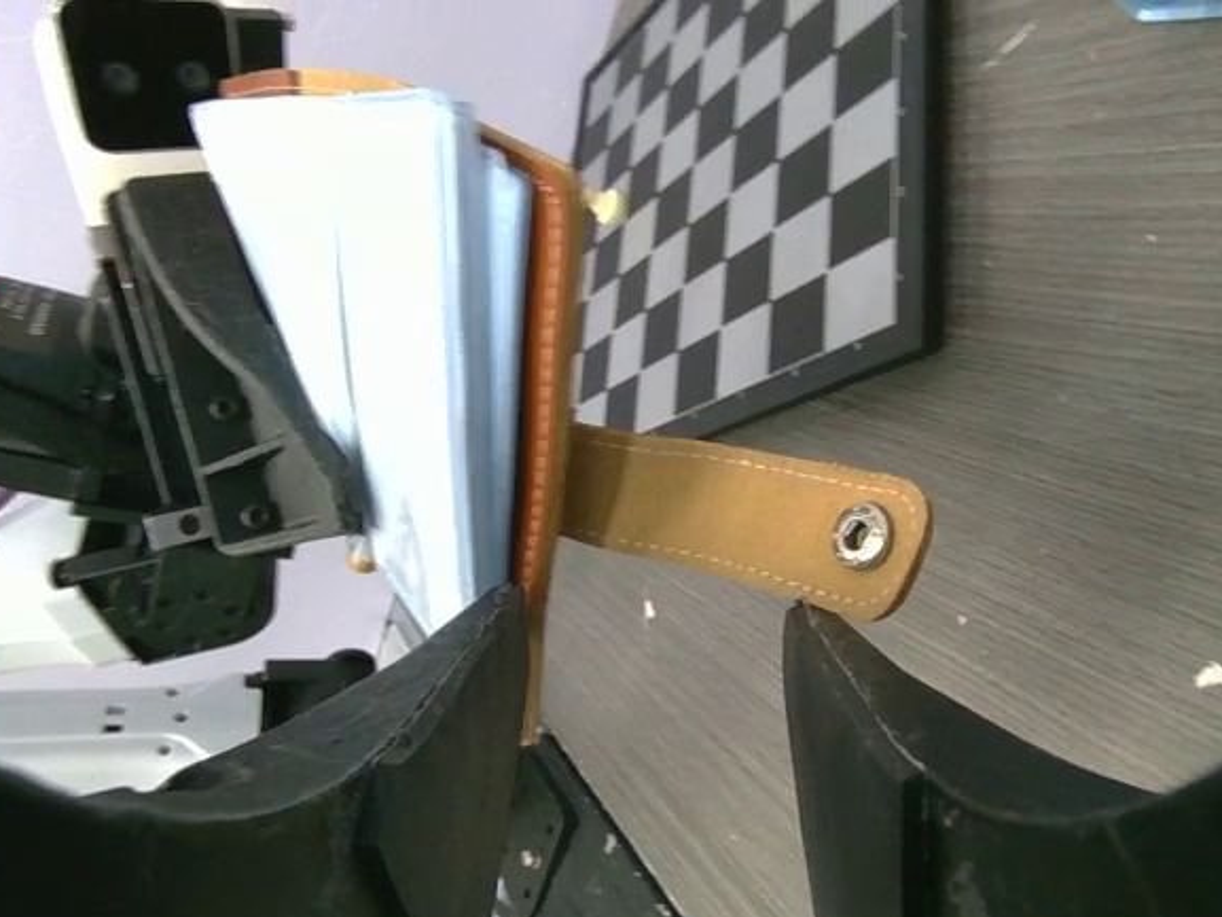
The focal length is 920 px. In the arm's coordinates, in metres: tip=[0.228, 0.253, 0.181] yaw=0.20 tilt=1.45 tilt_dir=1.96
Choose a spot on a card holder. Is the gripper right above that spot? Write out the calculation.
Card holder: at (801, 528)
Where the gripper would land: (1198, 740)
Error right in the picture ≈ 0.028 m, ignoring height (the point only appears left of the landing spot because of the viewpoint)
Error up in the picture ≈ 0.007 m
Picture right, in the arm's axes = (cos(yaw), sin(yaw)) = (cos(0.20), sin(0.20)) = (0.980, 0.199)
Picture up, in the arm's axes = (-sin(yaw), cos(yaw)) = (-0.199, 0.980)
Move = error right × picture right + error up × picture up = 0.028 × (0.980, 0.199) + 0.007 × (-0.199, 0.980) = (0.026, 0.012) m
Goal = tip + move = (0.228, 0.253) + (0.026, 0.012) = (0.254, 0.265) m
Distance to move = √(0.026² + 0.012²) = 0.029 m
Lined up (within 0.02 m)? 0.029 ≥ 0.02, so no
